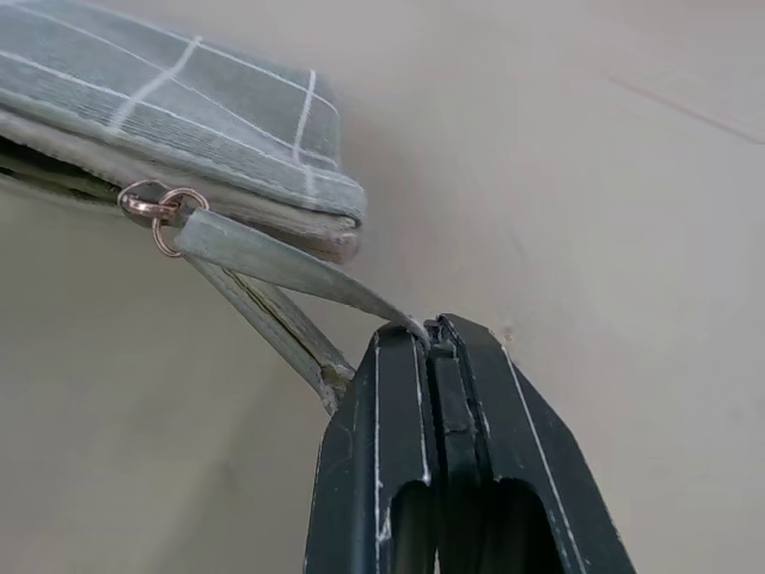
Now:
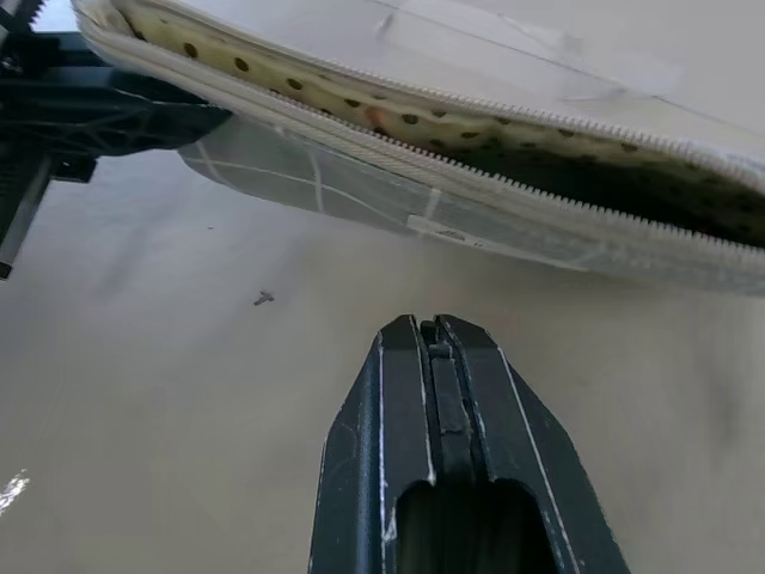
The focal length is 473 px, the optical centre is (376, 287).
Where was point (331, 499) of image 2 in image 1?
on the gripper
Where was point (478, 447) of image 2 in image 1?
on the gripper
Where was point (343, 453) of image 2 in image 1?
on the gripper
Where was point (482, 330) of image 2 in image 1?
on the gripper
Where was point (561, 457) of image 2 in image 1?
on the gripper
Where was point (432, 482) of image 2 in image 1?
on the gripper
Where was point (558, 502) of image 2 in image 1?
on the gripper
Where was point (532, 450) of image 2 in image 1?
on the gripper
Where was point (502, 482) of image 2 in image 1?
on the gripper
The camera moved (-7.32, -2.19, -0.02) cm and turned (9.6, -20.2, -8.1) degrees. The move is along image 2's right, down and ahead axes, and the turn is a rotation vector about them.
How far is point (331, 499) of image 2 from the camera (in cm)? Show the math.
Match in image 1: it moves with the camera, so can't triangulate
Depth by eye: about 5.7 cm
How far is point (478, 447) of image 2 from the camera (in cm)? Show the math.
Match in image 1: it moves with the camera, so can't triangulate
Depth by eye: about 6.2 cm
